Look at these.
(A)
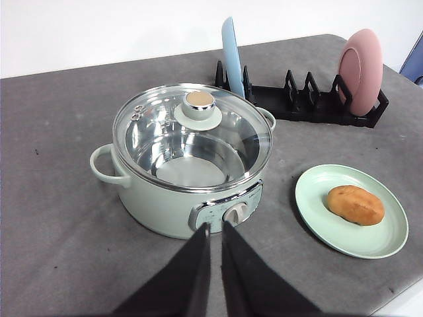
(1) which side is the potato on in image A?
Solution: Right.
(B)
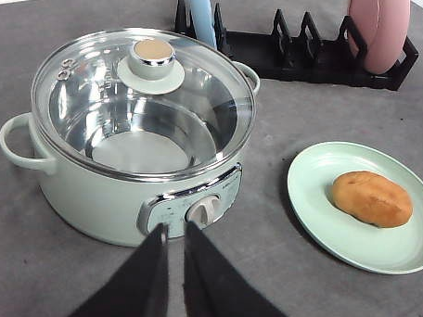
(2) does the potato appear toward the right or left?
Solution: Right.
